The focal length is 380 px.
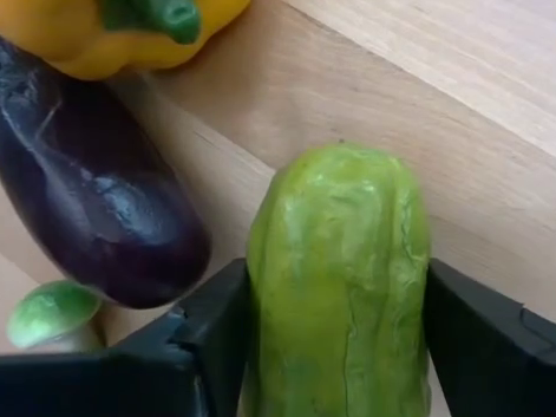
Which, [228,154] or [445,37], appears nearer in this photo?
[445,37]

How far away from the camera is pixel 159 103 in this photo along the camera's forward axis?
0.136 m

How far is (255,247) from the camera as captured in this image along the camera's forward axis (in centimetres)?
9.0

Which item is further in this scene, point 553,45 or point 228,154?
point 228,154

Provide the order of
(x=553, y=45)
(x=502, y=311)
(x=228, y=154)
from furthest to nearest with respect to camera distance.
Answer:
(x=228, y=154) > (x=553, y=45) > (x=502, y=311)

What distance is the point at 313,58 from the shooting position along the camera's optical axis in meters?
0.119

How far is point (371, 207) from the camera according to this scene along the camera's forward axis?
7.9 cm

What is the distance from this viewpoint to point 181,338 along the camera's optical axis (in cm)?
6.3

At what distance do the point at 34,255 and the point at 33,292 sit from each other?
0.087 ft

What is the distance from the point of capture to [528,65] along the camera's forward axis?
101 millimetres

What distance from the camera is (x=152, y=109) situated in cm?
13.7

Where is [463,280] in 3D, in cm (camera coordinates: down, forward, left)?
(1.7, 8.5, -4.3)

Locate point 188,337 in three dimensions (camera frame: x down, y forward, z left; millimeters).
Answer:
(21, 63, 14)

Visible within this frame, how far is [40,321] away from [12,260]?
0.046 meters

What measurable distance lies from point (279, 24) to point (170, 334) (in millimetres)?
99

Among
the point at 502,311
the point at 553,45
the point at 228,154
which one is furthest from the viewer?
the point at 228,154

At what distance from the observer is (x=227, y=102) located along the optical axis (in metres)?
0.129

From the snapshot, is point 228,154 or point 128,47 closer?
point 128,47

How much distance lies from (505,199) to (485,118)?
0.078 ft

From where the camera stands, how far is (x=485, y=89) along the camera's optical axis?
0.105 metres

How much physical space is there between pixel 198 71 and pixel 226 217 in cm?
5.0

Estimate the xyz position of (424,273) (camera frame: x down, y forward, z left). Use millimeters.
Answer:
(15, 84, -33)

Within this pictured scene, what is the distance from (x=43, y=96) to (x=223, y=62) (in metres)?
0.053
